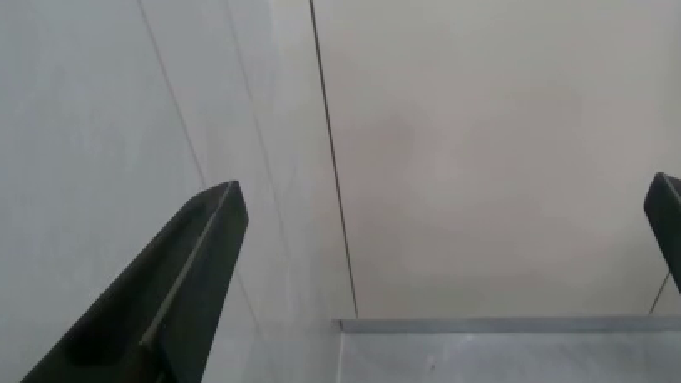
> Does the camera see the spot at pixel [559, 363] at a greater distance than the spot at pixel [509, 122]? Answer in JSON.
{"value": true}
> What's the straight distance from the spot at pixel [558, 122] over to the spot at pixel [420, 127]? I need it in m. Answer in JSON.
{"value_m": 0.127}
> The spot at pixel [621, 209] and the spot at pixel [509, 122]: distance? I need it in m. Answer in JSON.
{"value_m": 0.175}
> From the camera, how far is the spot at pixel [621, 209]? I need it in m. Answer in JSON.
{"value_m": 0.550}
